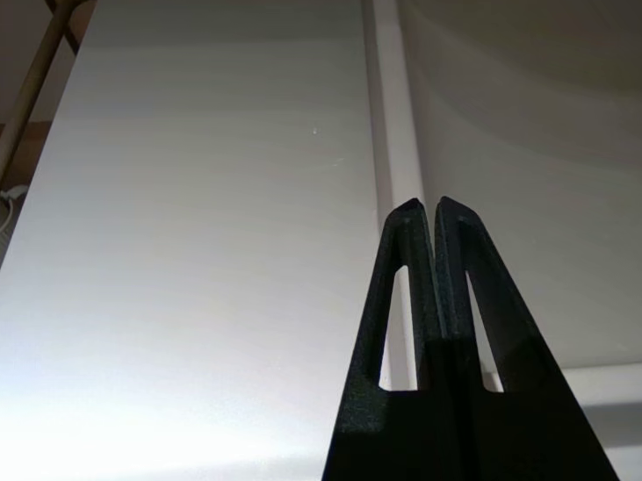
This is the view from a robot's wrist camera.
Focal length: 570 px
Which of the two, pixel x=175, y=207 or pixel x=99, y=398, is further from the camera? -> Pixel x=175, y=207
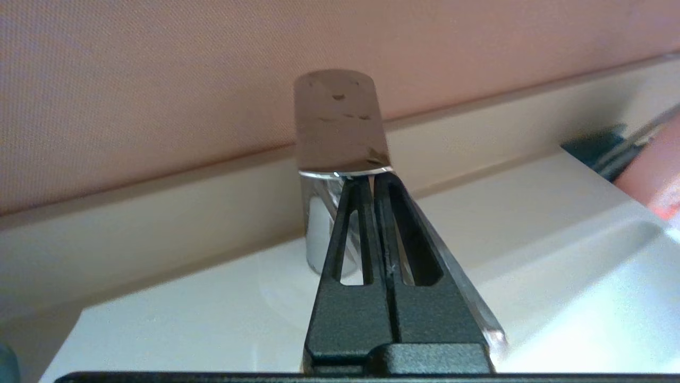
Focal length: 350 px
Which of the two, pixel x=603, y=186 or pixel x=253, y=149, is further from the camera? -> Pixel x=603, y=186
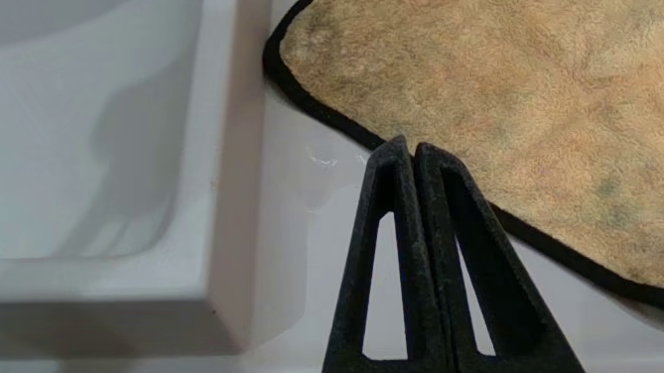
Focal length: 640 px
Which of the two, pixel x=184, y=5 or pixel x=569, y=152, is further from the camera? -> Pixel x=184, y=5
